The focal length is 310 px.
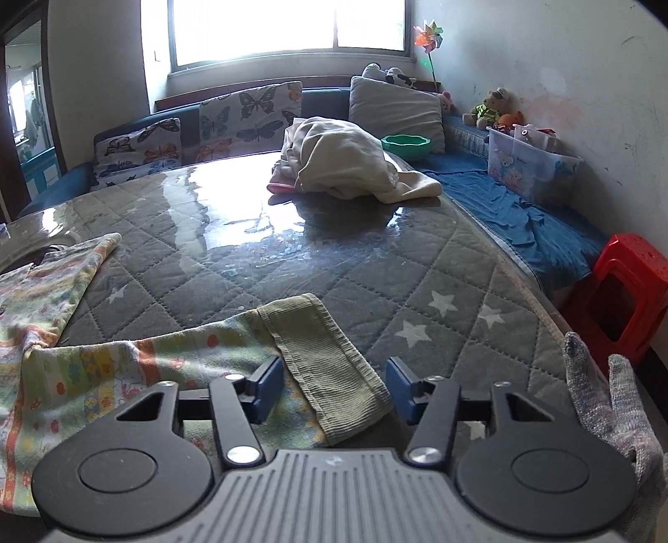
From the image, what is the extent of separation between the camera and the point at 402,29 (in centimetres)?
198.8

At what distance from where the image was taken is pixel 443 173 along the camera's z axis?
49.85 inches

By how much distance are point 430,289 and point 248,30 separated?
2754mm

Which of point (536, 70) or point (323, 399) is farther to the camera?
point (536, 70)

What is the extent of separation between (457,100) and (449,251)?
6.813 ft

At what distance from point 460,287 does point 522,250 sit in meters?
0.743

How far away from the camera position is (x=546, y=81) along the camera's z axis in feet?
3.208

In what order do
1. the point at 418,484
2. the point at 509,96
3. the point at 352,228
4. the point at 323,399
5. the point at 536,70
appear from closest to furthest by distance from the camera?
the point at 418,484
the point at 323,399
the point at 352,228
the point at 536,70
the point at 509,96

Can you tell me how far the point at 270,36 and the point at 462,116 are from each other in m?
1.674

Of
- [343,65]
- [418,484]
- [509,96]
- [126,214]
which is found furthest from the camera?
[343,65]

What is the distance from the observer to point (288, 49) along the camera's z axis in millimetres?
1961

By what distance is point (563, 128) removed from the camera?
0.993 metres

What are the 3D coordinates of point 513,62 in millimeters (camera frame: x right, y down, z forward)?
(976, -1234, 1132)

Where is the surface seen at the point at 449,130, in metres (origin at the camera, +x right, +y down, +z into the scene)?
(0.691, -0.946, 1.586)

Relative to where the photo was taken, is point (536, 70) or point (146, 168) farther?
point (146, 168)

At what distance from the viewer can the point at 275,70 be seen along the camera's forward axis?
6.420 feet

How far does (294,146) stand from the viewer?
365mm

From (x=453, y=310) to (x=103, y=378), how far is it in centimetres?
23.7

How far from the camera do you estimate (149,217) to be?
13.27 inches

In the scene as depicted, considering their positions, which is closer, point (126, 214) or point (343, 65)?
point (126, 214)

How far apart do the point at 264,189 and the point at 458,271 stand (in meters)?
0.264

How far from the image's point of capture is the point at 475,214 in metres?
0.957

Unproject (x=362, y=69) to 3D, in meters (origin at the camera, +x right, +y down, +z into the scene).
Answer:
(0.231, -1.805, 2.068)
